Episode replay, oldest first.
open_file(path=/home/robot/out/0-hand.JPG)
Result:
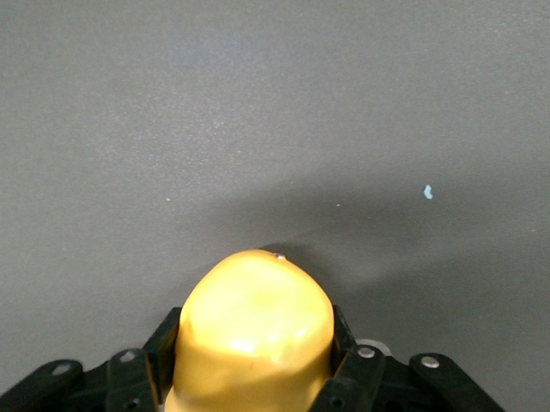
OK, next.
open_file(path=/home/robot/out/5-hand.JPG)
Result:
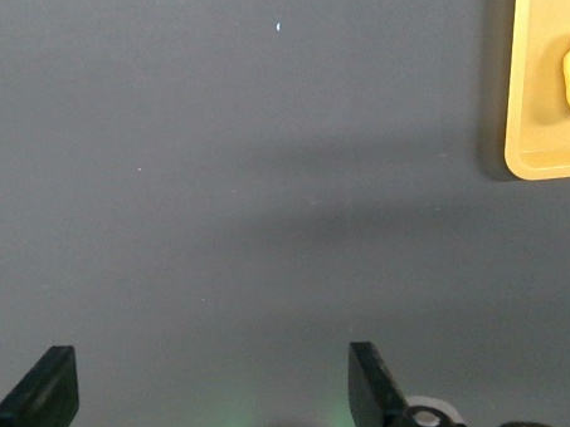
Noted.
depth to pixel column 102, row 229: 57 cm
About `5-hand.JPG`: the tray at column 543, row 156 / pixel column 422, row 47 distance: 19 cm
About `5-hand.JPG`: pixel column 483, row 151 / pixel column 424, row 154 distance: 7 cm
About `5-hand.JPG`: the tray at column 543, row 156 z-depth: 57 cm
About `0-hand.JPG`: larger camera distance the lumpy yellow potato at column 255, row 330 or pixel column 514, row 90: Pixel column 514, row 90
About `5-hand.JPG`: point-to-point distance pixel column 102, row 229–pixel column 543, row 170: 51 cm
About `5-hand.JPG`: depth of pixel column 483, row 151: 57 cm
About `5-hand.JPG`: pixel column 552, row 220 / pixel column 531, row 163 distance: 9 cm
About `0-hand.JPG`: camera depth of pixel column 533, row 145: 16 cm
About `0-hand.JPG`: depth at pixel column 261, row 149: 16 cm
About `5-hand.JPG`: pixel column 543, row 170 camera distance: 56 cm
